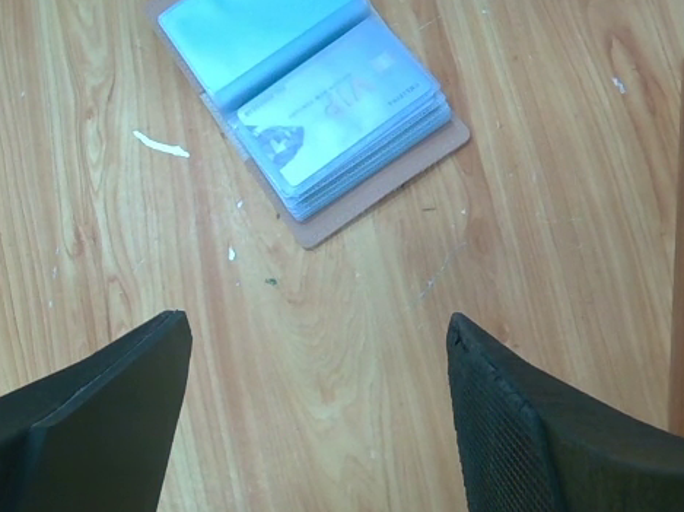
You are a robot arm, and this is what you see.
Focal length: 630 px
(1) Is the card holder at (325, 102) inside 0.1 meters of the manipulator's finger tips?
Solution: No
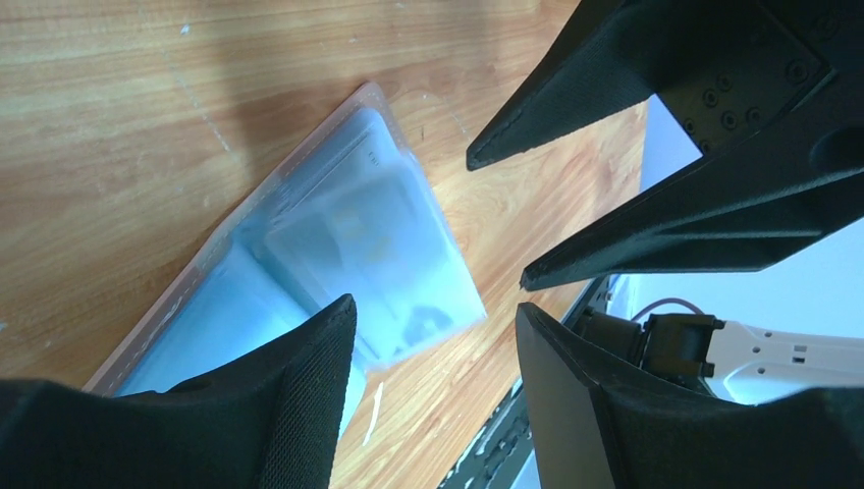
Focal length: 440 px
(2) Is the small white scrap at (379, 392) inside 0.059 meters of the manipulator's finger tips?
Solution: No
